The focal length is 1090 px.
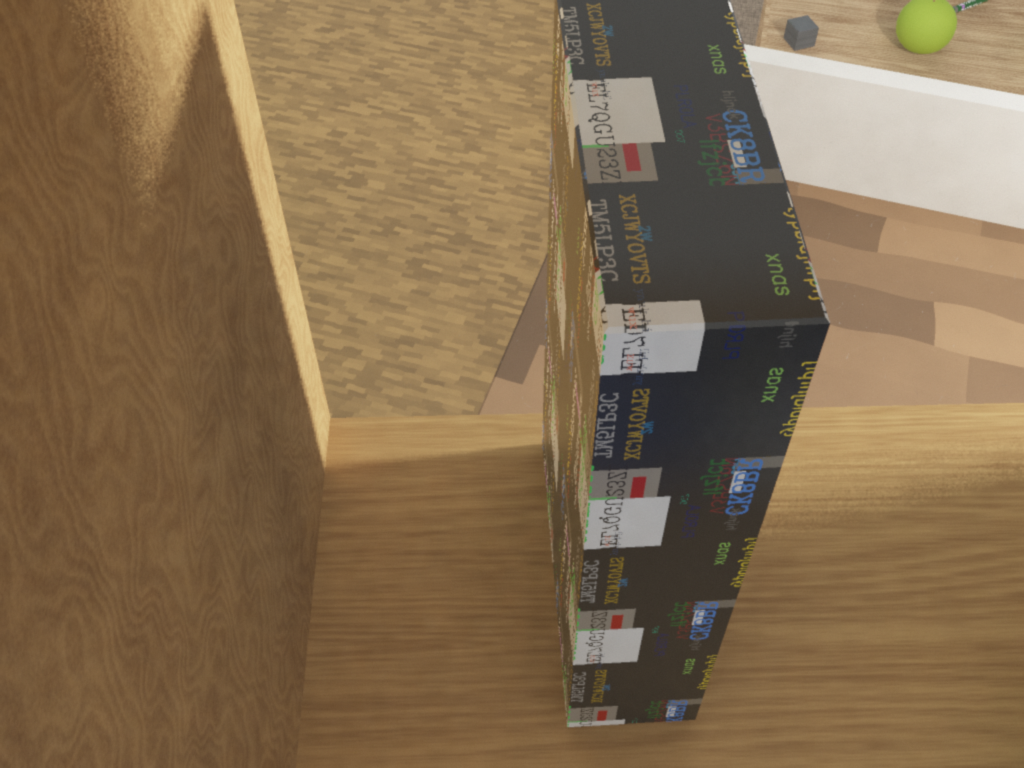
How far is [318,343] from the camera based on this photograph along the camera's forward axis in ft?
6.753

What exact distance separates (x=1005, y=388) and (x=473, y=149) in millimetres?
1720

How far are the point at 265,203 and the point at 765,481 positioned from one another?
0.153 metres

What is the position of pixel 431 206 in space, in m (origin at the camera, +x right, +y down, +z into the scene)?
(-0.168, -0.371, 2.286)

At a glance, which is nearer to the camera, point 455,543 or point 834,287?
point 455,543

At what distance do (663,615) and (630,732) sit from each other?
72 millimetres

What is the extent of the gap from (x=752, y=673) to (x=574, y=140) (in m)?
0.190

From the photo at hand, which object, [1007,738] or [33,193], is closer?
[33,193]

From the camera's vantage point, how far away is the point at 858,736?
1.057ft

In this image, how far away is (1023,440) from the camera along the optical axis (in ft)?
1.269

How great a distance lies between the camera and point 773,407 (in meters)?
0.202

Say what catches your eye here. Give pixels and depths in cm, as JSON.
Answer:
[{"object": "box", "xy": [663, 346], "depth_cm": 18.6}]

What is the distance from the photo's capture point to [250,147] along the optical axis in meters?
0.276

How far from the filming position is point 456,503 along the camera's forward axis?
1.221 ft

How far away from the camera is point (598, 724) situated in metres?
0.323

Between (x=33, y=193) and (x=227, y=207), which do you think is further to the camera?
(x=227, y=207)

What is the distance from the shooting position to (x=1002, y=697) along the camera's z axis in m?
0.329

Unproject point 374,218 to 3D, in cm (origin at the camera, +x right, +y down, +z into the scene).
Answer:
(-28.5, -34.3, 226.5)
